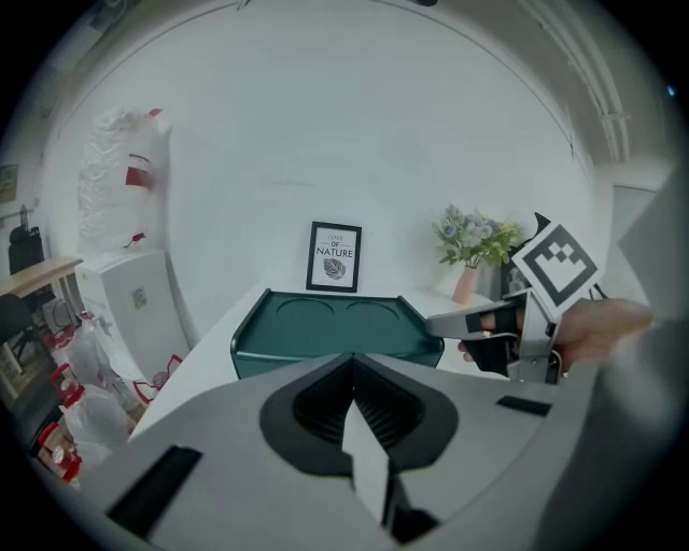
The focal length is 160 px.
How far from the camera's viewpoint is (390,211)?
498mm

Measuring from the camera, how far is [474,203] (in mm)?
515

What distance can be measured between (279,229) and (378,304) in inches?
14.94

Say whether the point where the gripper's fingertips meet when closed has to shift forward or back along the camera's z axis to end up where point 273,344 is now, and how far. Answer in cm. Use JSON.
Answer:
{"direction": "forward", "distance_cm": 4.6}

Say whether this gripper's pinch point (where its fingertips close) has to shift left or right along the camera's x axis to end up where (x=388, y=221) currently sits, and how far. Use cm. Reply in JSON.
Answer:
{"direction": "right", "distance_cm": 12.8}

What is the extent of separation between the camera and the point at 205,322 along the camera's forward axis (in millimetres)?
533

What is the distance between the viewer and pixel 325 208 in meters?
0.472

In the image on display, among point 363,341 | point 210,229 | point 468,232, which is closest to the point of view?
point 363,341

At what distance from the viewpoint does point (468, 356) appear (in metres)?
0.166

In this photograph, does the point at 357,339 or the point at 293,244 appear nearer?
the point at 357,339

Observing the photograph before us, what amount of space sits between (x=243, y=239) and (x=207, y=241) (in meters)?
0.146

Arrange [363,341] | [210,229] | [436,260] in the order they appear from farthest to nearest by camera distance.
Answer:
[436,260] → [210,229] → [363,341]

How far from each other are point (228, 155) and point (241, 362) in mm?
591

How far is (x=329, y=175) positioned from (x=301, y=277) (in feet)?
1.085

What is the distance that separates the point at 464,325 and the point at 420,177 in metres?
0.518

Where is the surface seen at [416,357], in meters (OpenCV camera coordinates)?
(0.081, 0.097, 0.168)

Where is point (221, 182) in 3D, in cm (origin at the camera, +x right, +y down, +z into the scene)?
(-40.0, -29.4, 40.3)

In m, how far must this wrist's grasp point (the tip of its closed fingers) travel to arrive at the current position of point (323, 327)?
0.098

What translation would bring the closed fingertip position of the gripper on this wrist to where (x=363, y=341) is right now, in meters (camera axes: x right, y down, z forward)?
(0.012, 0.026, 0.073)

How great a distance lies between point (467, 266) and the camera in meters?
0.474

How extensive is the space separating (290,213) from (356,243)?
22.5cm

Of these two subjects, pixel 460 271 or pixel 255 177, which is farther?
pixel 460 271

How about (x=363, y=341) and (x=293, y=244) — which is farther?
(x=293, y=244)

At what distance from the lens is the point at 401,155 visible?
0.443 m

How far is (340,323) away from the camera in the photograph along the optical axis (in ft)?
0.697

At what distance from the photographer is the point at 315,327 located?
0.197 meters

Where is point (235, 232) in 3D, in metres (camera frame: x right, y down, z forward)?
(-0.358, -0.133, 0.457)
